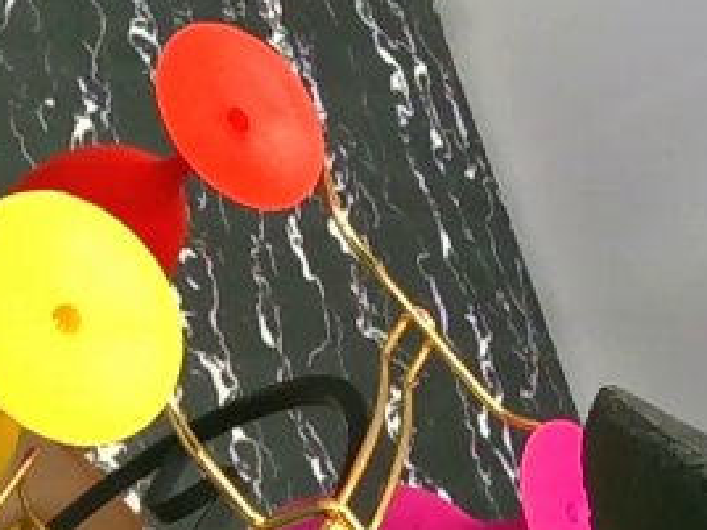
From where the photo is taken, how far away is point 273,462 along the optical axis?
0.675 metres

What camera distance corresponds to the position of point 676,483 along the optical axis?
11.4 centimetres

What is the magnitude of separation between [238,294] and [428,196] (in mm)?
262

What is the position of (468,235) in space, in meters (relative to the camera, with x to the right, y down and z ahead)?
(0.101, -0.026, 0.930)

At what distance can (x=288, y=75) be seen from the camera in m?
0.402

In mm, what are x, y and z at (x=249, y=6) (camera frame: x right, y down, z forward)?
(-85, -210, 839)

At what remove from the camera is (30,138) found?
63.7 centimetres

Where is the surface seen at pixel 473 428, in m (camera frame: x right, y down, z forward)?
(0.095, 0.131, 0.833)

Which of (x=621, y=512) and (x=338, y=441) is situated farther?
(x=338, y=441)

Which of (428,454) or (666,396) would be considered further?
(666,396)

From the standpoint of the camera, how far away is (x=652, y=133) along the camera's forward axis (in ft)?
3.088

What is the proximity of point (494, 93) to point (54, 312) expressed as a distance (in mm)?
808

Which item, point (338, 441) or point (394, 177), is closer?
point (338, 441)

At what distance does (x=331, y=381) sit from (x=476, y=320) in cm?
50.6

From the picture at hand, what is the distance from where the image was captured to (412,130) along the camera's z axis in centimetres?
93.6

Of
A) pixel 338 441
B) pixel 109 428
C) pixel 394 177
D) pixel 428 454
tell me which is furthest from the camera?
pixel 394 177

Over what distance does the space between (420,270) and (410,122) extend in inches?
6.00

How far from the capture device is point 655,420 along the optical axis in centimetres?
12.6

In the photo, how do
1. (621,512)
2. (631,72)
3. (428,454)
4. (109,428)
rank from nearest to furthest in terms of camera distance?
(621,512) → (109,428) → (428,454) → (631,72)

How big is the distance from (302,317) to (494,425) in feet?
0.686

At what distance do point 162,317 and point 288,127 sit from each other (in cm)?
11.4

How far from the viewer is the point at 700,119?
91.3 cm

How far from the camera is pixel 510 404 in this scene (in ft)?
2.888
